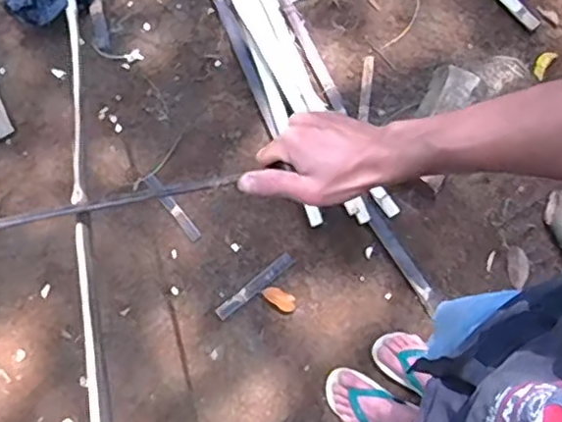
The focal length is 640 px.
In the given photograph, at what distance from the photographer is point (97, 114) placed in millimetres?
1645

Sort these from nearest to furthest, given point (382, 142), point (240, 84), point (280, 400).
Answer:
point (382, 142) → point (280, 400) → point (240, 84)

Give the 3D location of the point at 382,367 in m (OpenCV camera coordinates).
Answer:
(0.226, 0.350, 1.425)

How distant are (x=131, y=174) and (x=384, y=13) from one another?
763mm

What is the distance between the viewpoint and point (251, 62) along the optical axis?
1593mm

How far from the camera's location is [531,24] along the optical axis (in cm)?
156.7

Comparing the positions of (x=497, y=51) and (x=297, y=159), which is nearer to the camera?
(x=297, y=159)

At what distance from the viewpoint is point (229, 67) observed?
64.46 inches

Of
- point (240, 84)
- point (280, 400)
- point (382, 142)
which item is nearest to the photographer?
point (382, 142)

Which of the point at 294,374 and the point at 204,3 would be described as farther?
the point at 204,3

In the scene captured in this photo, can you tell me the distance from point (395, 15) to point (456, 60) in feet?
0.649

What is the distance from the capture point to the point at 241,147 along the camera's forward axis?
1611 mm

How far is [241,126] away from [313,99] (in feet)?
0.631

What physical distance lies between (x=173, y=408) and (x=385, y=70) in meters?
0.968

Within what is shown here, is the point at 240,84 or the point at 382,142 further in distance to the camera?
the point at 240,84

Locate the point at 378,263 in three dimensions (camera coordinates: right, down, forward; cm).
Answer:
(22.9, 12.4, 150.4)

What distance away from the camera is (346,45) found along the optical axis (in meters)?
1.641

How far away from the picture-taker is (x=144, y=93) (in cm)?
165.7

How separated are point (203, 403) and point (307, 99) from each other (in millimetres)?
759

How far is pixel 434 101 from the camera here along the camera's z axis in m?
1.487

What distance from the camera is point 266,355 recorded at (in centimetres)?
148.3

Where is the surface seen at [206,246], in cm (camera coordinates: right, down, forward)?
(-17.9, 8.6, 155.9)

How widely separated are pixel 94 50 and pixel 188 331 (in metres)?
0.745
